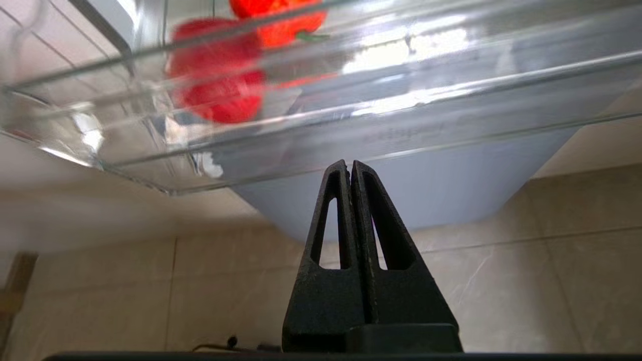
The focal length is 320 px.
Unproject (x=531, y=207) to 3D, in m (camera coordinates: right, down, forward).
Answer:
(0.638, 0.084, 0.973)

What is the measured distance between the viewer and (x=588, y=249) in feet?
2.955

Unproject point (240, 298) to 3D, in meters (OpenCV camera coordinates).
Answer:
(-0.265, 0.382, 1.038)

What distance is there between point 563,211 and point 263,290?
0.949 meters

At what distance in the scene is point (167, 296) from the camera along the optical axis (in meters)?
1.089

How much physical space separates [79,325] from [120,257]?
0.874ft

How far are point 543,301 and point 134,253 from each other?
1311 millimetres

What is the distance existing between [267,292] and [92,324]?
2.129 ft

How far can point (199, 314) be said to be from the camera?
1048 mm

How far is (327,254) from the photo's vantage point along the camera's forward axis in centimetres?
96.4

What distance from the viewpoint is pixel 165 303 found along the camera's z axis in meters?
1.081

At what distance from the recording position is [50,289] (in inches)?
46.38

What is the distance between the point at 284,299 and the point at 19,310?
1040 millimetres

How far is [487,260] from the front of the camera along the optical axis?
94.2 cm

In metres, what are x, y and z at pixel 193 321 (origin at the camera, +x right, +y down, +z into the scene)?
(-0.422, 0.459, 1.043)

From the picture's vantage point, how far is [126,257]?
1150mm

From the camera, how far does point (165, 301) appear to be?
1084mm

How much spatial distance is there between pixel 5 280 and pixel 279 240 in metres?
0.985
